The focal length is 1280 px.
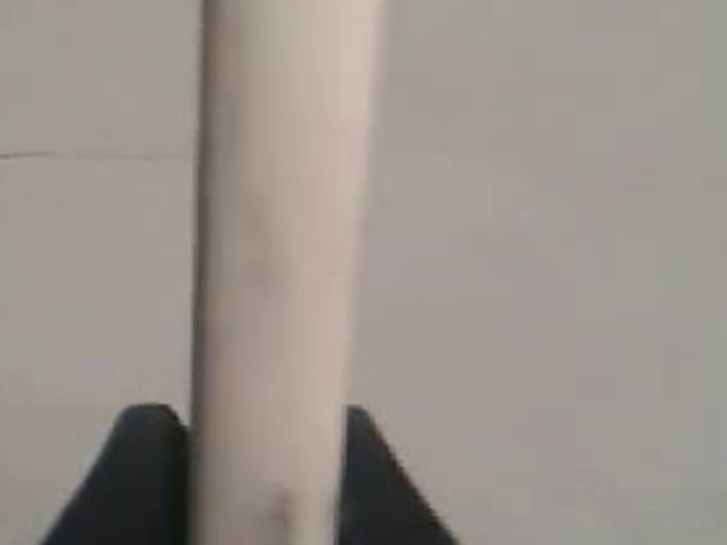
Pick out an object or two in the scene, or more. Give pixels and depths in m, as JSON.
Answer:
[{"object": "pale wooden handle", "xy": [290, 43], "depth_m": 0.069}]

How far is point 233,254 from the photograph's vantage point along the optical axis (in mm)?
73

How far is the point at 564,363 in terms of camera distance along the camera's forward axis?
0.28m

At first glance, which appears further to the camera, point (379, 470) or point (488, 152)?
point (488, 152)

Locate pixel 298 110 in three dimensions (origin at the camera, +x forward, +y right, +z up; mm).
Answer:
(70, -4, 9)

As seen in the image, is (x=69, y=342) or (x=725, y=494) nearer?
(x=725, y=494)

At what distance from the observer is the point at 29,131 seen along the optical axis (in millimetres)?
344

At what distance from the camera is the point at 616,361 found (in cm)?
28.0

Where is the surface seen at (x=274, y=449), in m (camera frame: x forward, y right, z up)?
(0.080, -0.005, -0.011)

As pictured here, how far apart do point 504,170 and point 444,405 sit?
0.07 metres

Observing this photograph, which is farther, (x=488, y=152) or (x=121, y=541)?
(x=488, y=152)

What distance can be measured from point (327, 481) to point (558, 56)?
0.914 feet

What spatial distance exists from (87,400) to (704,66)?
0.18 m

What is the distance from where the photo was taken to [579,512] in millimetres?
258

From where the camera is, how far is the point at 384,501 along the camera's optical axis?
0.329 ft

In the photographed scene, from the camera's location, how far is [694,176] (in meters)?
0.31

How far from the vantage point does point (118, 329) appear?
0.29 m
